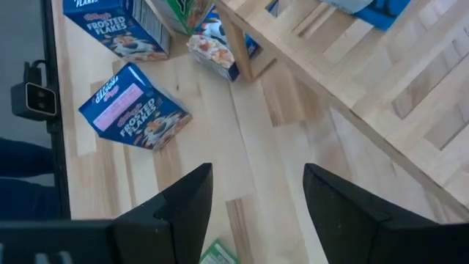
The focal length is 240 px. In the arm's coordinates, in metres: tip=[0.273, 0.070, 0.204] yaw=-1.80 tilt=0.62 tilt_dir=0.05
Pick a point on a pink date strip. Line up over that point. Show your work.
Pink date strip: pixel (130, 94)
Where the gripper would land: (274, 183)
Error right in the image ~ -0.127 m
Error up in the image ~ 0.079 m
Image right, in the arm's axes = (cos(yaw), sin(yaw)) = (cos(-1.80), sin(-1.80)) = (-0.227, -0.974)
Image up, in the arm's axes = (-sin(yaw), cos(yaw)) = (0.974, -0.227)
Move = error right * image right + error up * image up = -0.127 * (-0.227, -0.974) + 0.079 * (0.974, -0.227) = (0.106, 0.106) m
New position = tip + move = (0.273, 0.070) + (0.106, 0.106) = (0.379, 0.176) m
Length of the move = sqrt(0.106**2 + 0.106**2) = 0.150 m
Already lined up (within 0.02 m)? 0.150 >= 0.02, so no
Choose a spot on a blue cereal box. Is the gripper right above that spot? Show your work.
Blue cereal box: pixel (134, 114)
Where the gripper would land: (274, 183)
Error right in the image ~ -0.136 m
Error up in the image ~ 0.068 m
Image right, in the arm's axes = (cos(yaw), sin(yaw)) = (cos(-1.80), sin(-1.80)) = (-0.227, -0.974)
Image up, in the arm's axes = (-sin(yaw), cos(yaw)) = (0.974, -0.227)
Move = error right * image right + error up * image up = -0.136 * (-0.227, -0.974) + 0.068 * (0.974, -0.227) = (0.097, 0.117) m
New position = tip + move = (0.273, 0.070) + (0.097, 0.117) = (0.370, 0.187) m
Length of the move = sqrt(0.097**2 + 0.117**2) = 0.152 m
Lined up (within 0.02 m)? 0.152 >= 0.02, so no
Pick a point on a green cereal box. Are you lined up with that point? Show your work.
Green cereal box: pixel (183, 13)
Where the gripper would land: (274, 183)
Error right in the image ~ -0.110 m
Error up in the image ~ 0.222 m
Image right, in the arm's axes = (cos(yaw), sin(yaw)) = (cos(-1.80), sin(-1.80)) = (-0.227, -0.974)
Image up, in the arm's axes = (-sin(yaw), cos(yaw)) = (0.974, -0.227)
Move = error right * image right + error up * image up = -0.110 * (-0.227, -0.974) + 0.222 * (0.974, -0.227) = (0.241, 0.057) m
New position = tip + move = (0.273, 0.070) + (0.241, 0.057) = (0.514, 0.127) m
Length of the move = sqrt(0.241**2 + 0.057**2) = 0.248 m
Lined up (within 0.02 m)? 0.248 >= 0.02, so no
